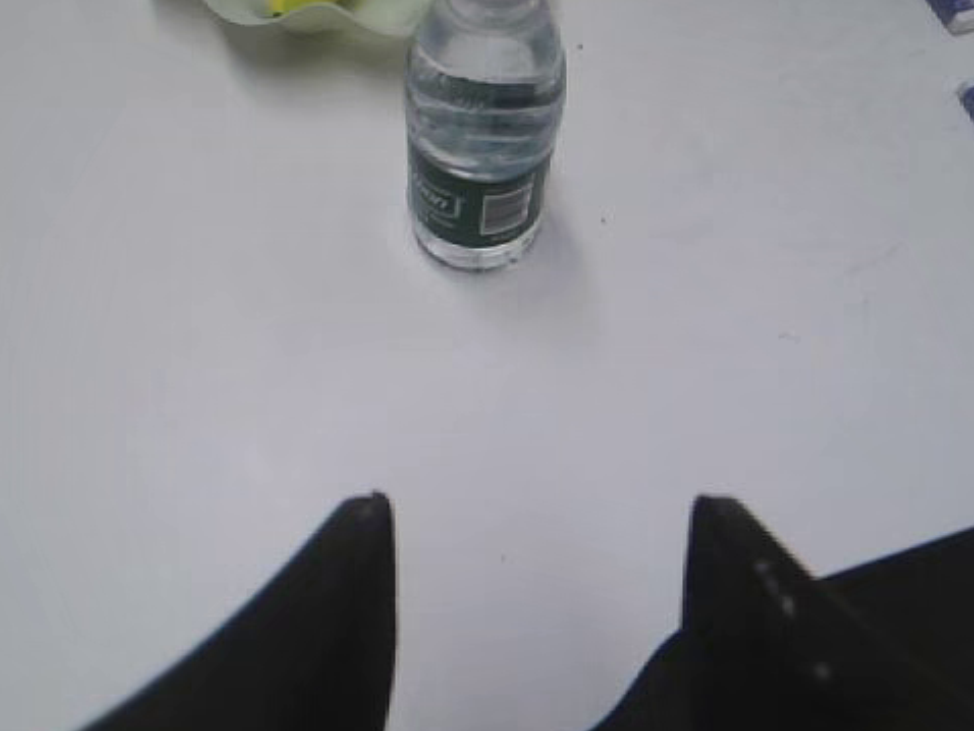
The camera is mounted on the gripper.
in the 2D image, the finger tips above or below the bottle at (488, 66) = below
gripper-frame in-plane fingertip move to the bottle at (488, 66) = 1.4cm left / 2.9cm up
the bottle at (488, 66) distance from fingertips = 23.3cm
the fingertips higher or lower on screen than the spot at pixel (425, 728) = higher
